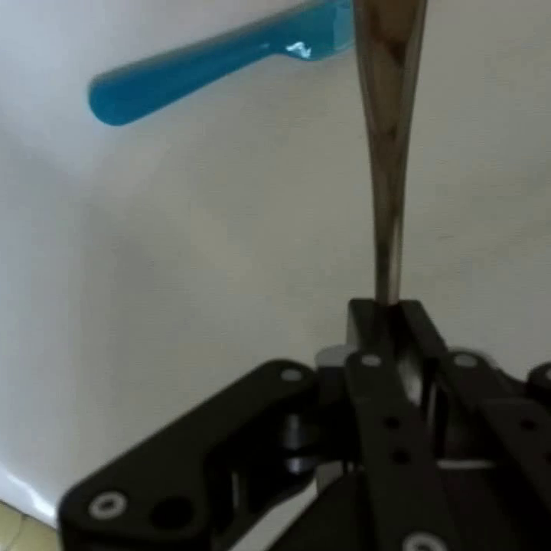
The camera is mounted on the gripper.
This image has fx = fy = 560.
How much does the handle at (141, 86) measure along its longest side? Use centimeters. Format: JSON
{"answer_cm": 9}
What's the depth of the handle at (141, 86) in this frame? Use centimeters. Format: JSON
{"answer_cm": 26}
